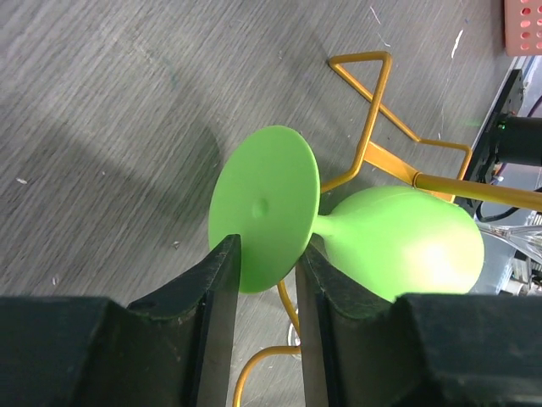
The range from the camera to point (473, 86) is 38.7 centimetres.
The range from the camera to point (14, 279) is 12.6 centimetres.
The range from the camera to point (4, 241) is 12.1 centimetres.
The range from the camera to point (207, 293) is 8.3 centimetres.
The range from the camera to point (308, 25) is 19.6 centimetres.
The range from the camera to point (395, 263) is 18.6 centimetres.
